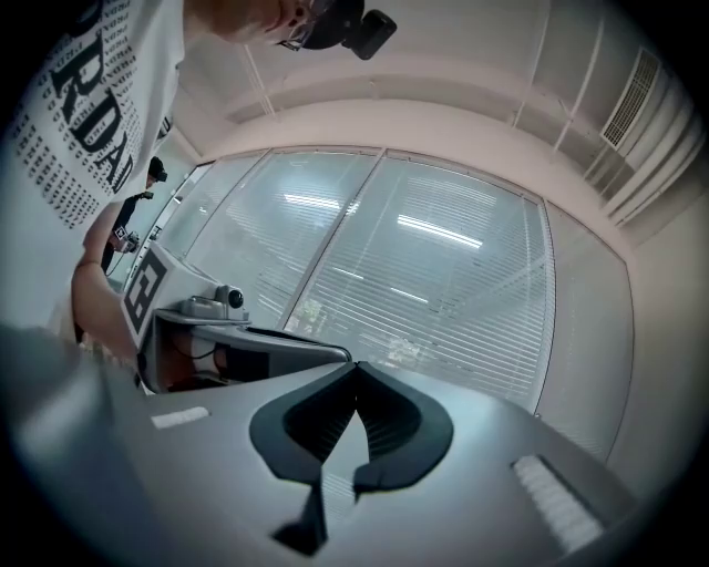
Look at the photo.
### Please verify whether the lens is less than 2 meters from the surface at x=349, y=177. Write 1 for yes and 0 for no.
1

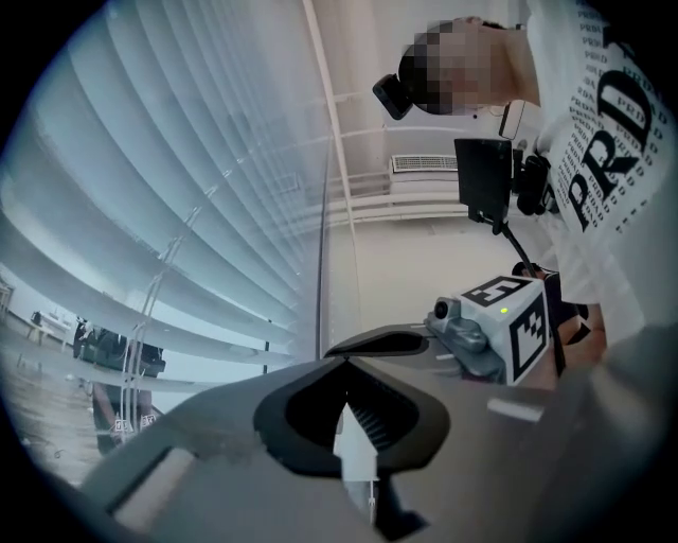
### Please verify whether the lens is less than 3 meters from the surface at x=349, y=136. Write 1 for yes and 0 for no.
1

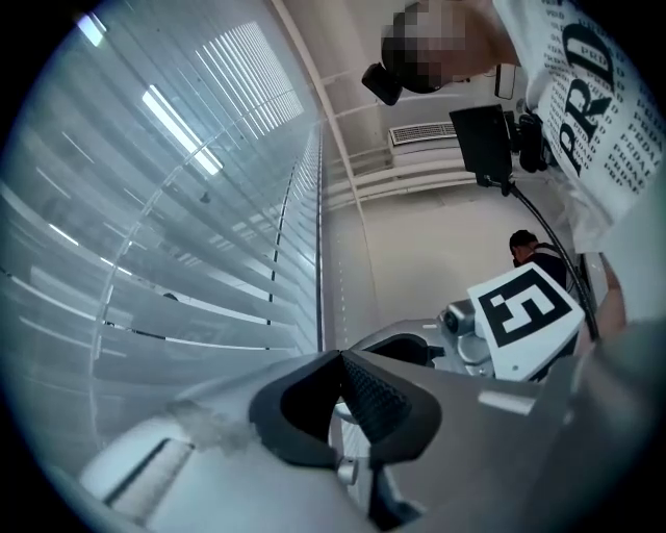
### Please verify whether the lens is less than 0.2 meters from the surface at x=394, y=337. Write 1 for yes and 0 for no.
1

